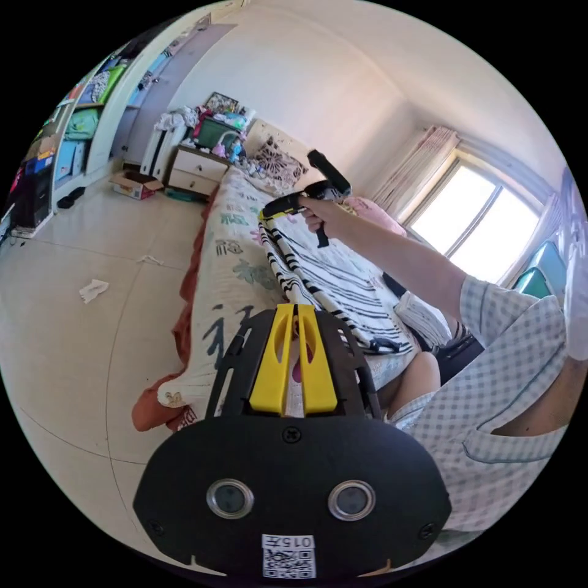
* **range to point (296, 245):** 657 mm.
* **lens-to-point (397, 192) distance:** 2021 mm.
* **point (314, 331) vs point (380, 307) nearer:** Point (314, 331).
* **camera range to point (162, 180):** 1168 mm.
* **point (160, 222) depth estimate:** 1018 mm.
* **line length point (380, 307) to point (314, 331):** 737 mm.
